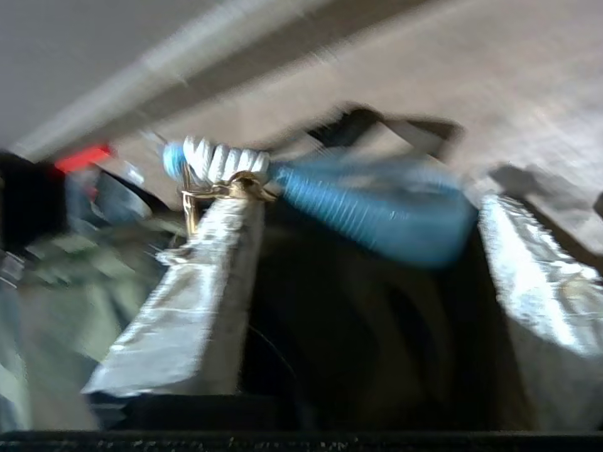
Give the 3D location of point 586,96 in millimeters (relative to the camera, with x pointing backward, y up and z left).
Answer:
(-187, 64, -140)

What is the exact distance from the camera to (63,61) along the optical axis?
0.347 meters

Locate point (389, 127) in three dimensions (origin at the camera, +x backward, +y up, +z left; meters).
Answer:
(-0.269, 0.066, -0.059)

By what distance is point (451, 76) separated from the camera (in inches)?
9.28

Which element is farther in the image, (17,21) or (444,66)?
(17,21)

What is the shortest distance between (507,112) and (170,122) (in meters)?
0.358

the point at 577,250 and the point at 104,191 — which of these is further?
the point at 104,191

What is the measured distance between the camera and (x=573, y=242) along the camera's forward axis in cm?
19.7

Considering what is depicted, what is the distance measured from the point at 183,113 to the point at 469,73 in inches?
11.90

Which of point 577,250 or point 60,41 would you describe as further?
point 60,41

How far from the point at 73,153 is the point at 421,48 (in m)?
0.527

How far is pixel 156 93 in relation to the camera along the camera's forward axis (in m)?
0.384

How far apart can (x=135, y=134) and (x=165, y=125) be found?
0.221 ft

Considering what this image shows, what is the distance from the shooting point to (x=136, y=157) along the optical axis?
0.522 meters

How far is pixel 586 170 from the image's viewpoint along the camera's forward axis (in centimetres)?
18.8

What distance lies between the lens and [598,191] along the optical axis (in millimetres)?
185

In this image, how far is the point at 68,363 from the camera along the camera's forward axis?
0.218m
